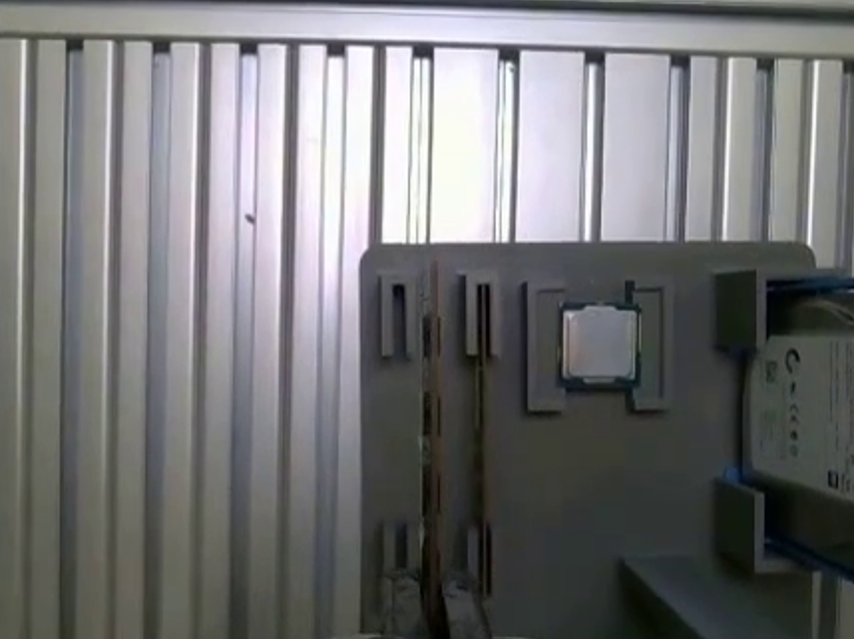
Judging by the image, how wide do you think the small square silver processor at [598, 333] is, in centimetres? 3.4 centimeters
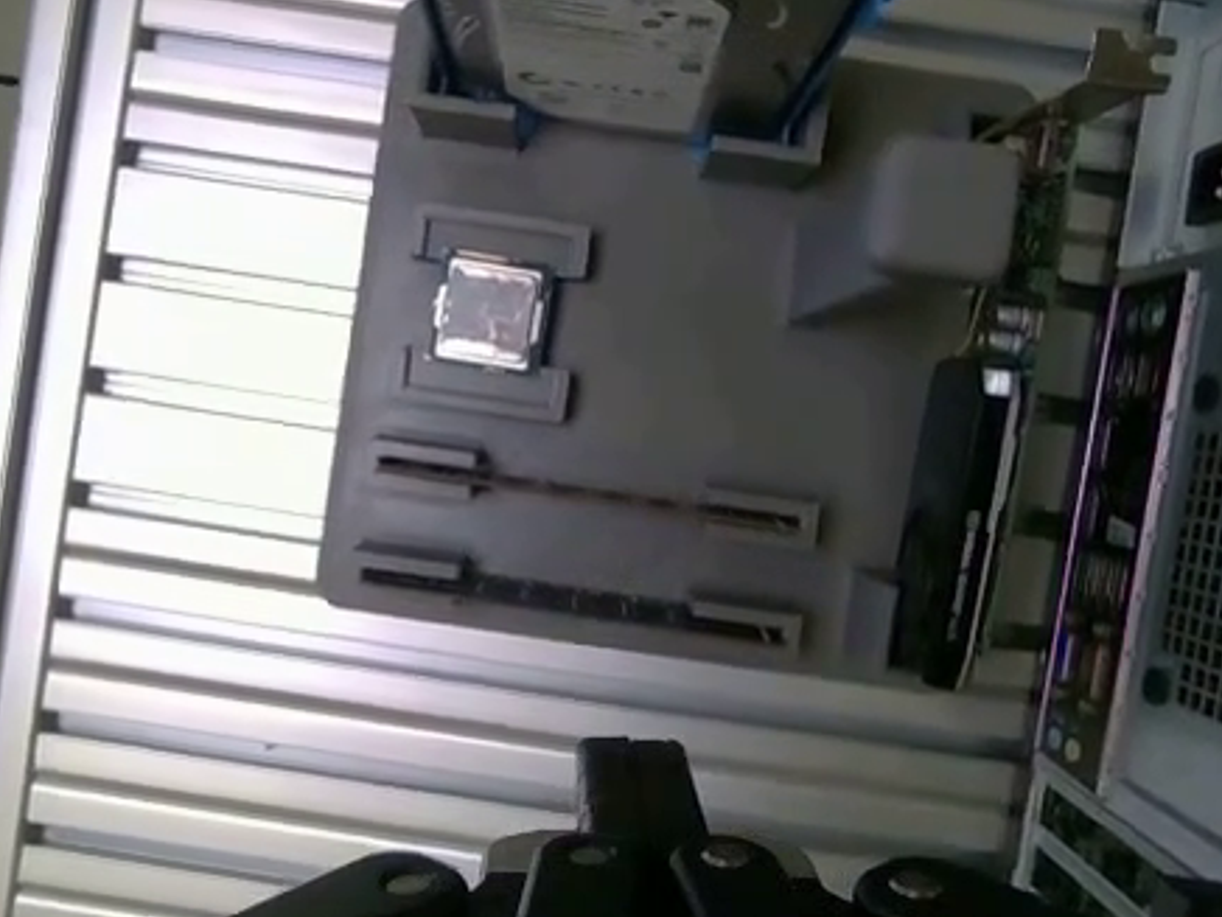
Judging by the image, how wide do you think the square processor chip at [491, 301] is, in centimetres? 3.6 centimeters
